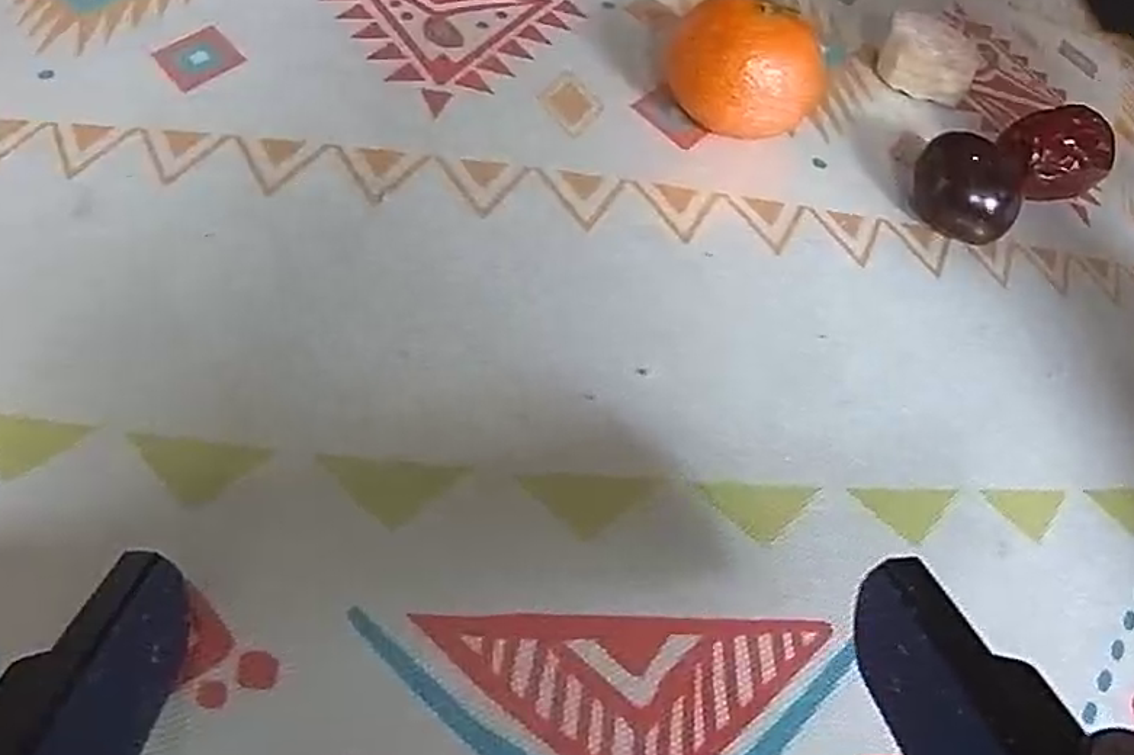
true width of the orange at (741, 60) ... 3.5 cm
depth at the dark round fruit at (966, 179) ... 18.7 cm
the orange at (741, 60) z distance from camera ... 18.6 cm
